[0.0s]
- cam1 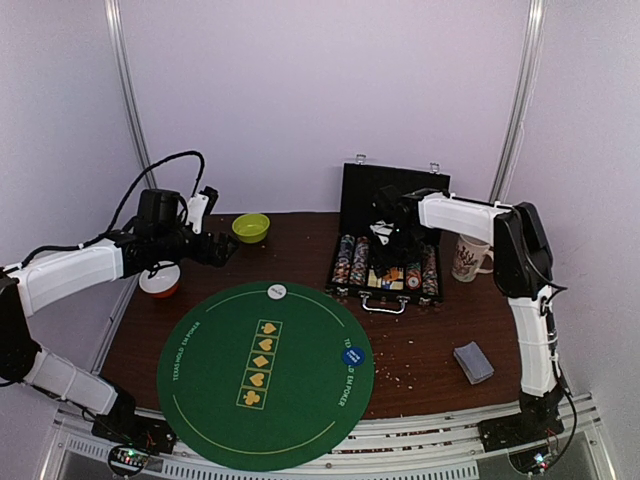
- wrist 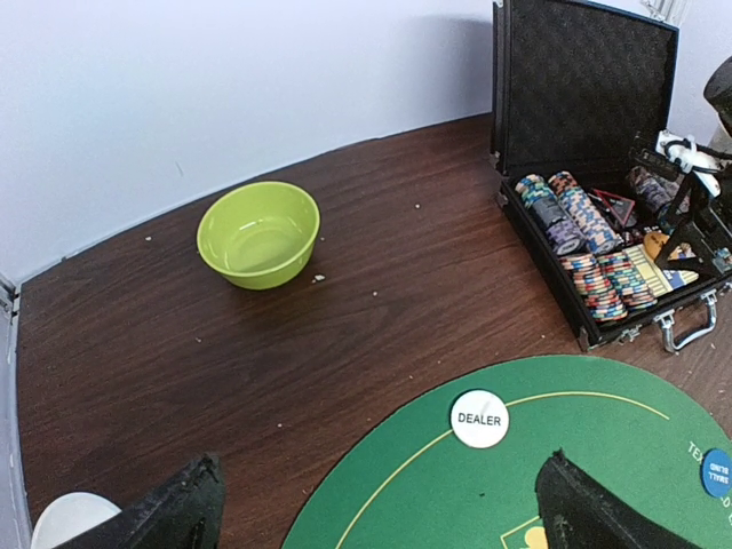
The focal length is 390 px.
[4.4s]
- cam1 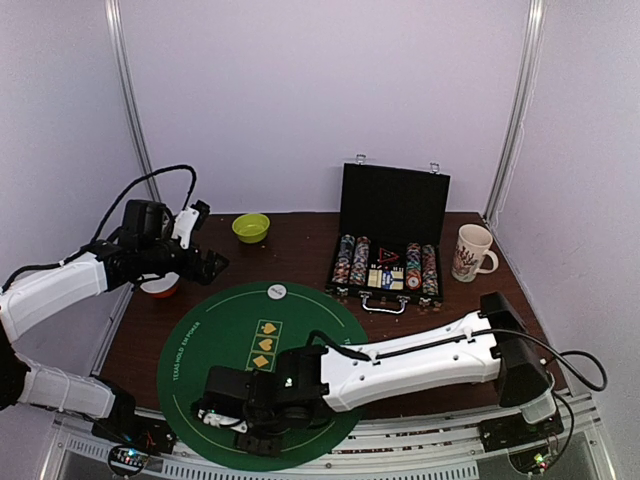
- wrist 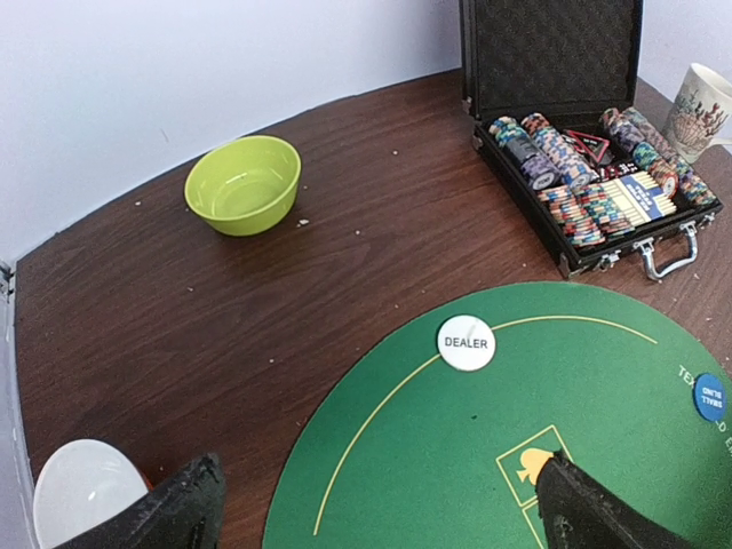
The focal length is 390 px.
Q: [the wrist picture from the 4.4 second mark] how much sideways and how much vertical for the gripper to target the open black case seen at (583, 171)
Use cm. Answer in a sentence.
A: I'd say 21 centimetres right and 5 centimetres up.
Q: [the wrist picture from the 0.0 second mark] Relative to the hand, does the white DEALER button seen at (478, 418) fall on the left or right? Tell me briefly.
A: Right!
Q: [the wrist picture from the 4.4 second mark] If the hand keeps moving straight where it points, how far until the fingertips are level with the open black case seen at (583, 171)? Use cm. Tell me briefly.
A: Approx. 31 centimetres.
